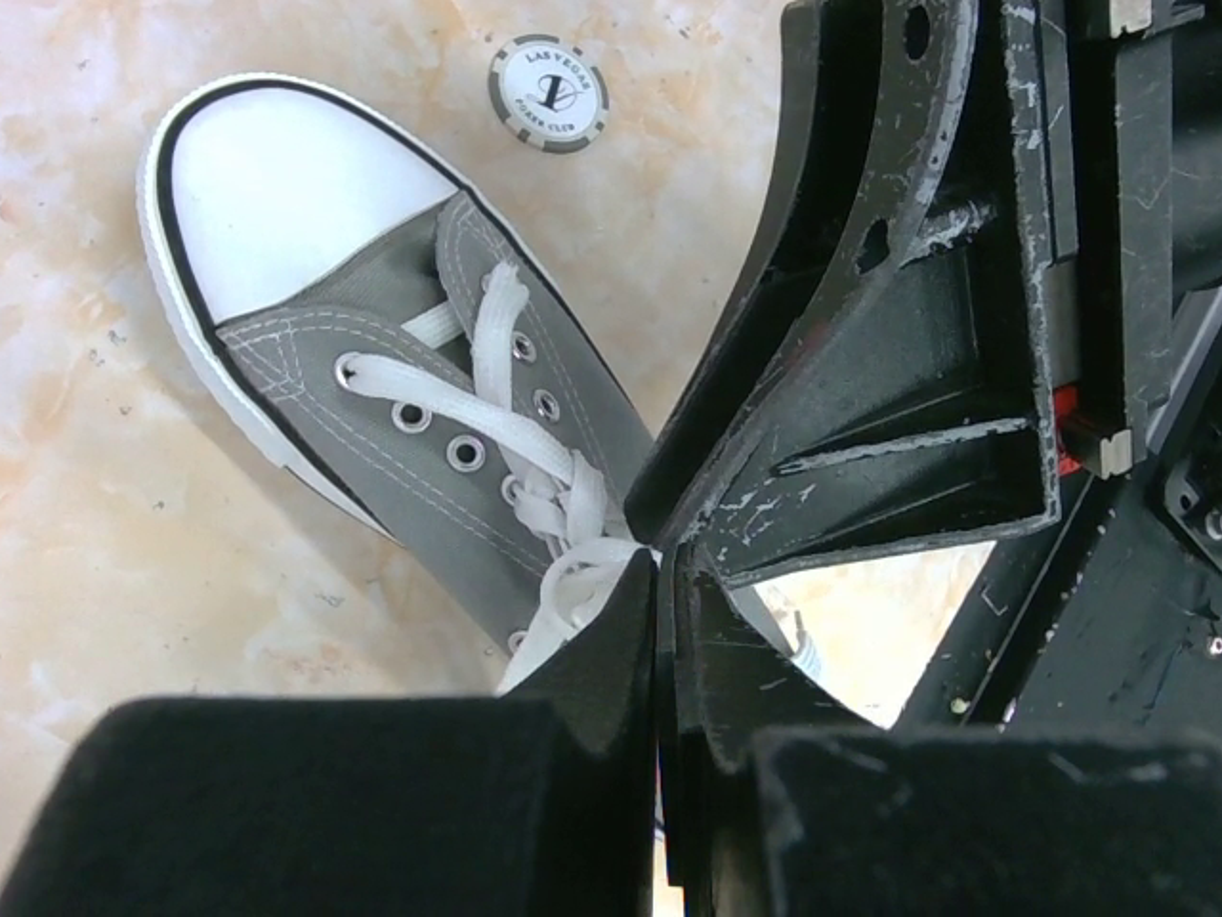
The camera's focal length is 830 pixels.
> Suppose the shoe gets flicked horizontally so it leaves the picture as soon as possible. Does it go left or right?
Left
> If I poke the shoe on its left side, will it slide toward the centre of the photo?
Yes
